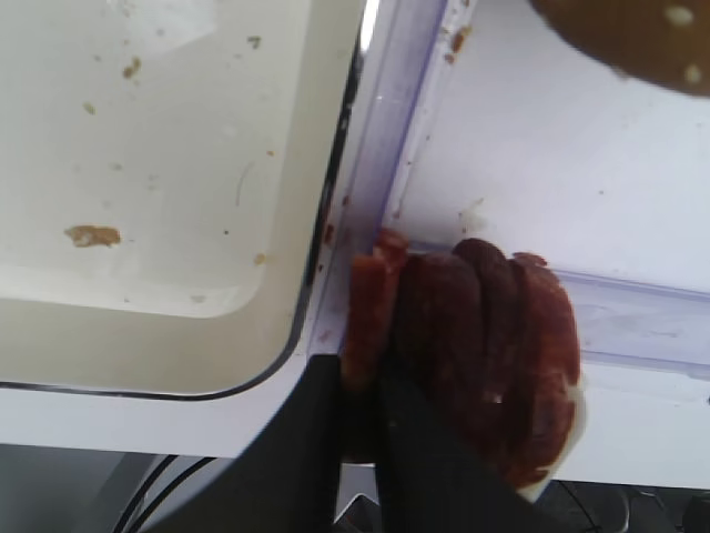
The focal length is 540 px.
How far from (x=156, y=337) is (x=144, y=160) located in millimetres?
55

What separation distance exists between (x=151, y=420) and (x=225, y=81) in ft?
0.417

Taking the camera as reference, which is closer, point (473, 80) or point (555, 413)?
point (555, 413)

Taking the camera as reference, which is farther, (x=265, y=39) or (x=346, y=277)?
(x=346, y=277)

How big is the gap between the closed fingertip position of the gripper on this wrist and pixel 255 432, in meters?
0.101

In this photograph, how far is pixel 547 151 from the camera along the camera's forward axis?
0.154 meters

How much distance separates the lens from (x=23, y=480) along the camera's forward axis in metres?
0.384

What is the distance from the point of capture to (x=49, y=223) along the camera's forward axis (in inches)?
5.79

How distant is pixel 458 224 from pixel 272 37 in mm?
75

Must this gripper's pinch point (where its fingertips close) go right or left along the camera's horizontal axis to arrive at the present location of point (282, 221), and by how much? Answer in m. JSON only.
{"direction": "left", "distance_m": 0.021}

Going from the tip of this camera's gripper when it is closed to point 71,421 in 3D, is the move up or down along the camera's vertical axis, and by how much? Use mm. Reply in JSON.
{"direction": "down", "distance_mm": 27}

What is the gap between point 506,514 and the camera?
65mm

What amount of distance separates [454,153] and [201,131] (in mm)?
68

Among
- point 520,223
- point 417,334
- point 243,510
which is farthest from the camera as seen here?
point 520,223

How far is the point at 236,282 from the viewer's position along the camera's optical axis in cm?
16.4

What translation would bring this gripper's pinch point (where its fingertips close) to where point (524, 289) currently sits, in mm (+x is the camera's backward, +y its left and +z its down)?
(-7, -39, -24)

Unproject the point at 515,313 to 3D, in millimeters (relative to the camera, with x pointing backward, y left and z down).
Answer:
(-123, -36, 14)

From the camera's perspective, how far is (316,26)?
128 millimetres

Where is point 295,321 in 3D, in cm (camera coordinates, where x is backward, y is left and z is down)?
(-14.5, 1.7, 1.9)

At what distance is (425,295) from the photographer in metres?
0.120

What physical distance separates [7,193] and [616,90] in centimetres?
16.3

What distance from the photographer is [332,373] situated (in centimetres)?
10.8

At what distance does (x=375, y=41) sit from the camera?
133 millimetres

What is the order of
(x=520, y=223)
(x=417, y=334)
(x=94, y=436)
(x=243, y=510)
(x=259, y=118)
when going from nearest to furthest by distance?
(x=243, y=510), (x=417, y=334), (x=259, y=118), (x=520, y=223), (x=94, y=436)

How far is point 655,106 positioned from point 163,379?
0.157 m

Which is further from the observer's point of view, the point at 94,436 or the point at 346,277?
the point at 94,436

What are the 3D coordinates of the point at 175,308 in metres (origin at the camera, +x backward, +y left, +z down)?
(-0.167, 0.056, 0.018)
